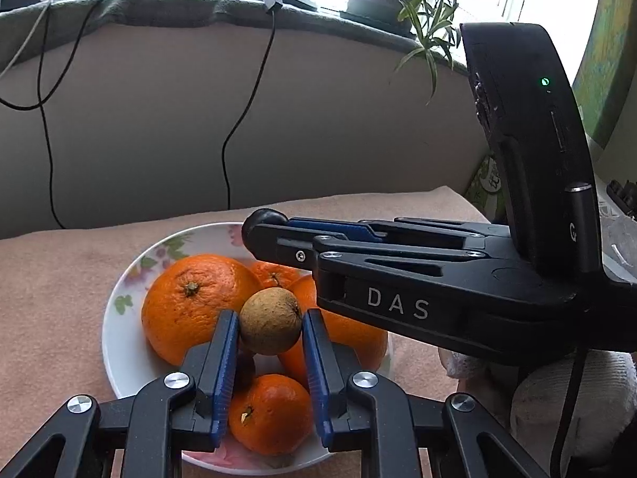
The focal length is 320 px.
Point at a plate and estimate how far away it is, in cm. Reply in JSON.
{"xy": [132, 364], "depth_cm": 15.8}
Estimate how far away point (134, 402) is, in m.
0.068
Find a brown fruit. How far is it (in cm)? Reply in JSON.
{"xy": [269, 318], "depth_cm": 11.1}
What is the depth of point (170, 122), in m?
0.358
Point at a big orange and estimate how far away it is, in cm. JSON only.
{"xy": [184, 302], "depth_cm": 15.7}
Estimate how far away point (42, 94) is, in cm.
26.7
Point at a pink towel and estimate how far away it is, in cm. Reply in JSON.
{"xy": [14, 357], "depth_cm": 15.5}
